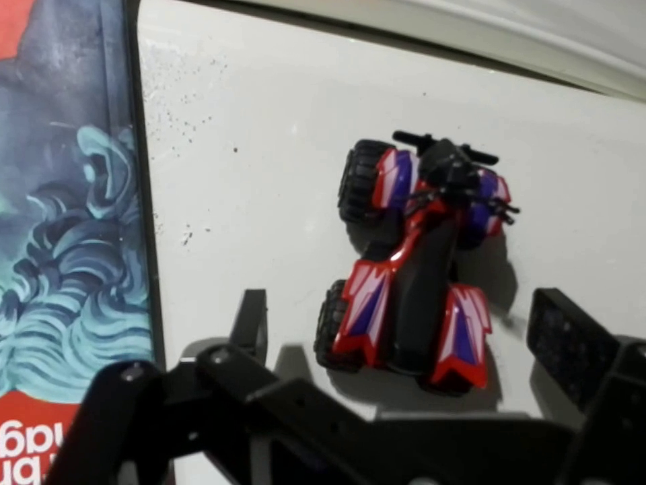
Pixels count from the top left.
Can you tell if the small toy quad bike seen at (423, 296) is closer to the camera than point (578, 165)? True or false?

True

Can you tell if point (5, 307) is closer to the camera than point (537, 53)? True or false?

True

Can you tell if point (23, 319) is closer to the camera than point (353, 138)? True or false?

True

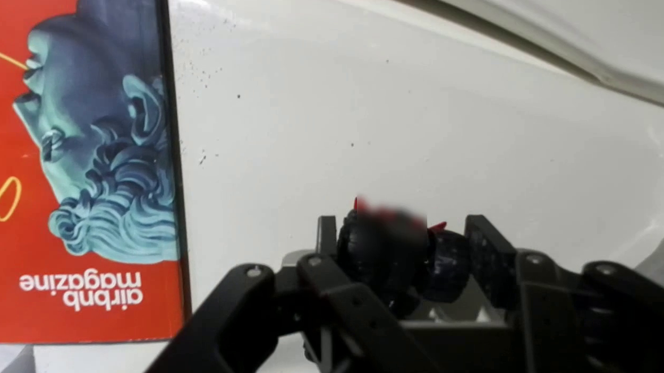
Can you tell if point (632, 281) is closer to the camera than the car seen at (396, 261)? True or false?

True

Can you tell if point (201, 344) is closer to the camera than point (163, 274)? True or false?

True

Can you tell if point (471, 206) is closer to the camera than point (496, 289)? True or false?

False

